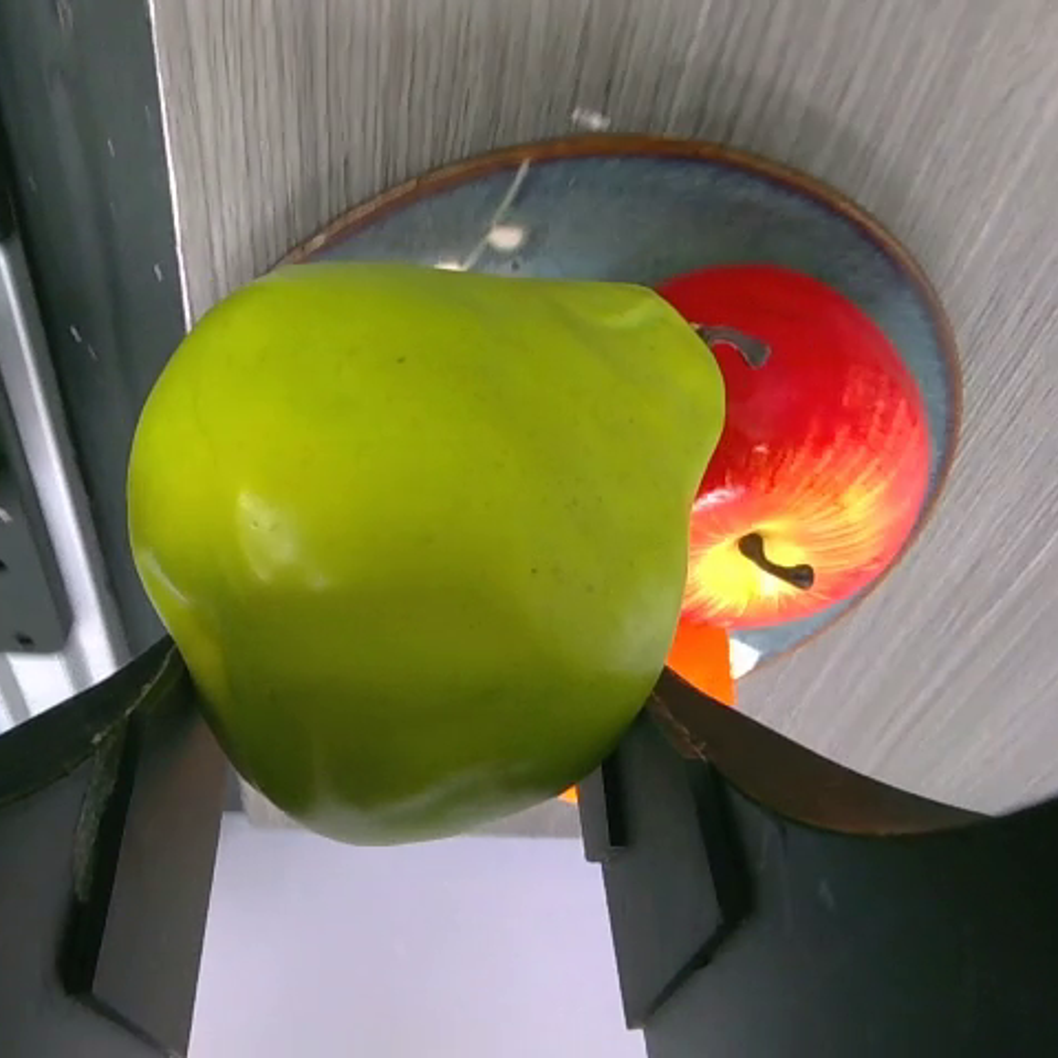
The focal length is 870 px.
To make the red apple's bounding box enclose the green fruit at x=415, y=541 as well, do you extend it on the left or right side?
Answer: Left
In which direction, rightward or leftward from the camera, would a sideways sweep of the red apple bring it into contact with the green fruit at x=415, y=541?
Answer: Leftward
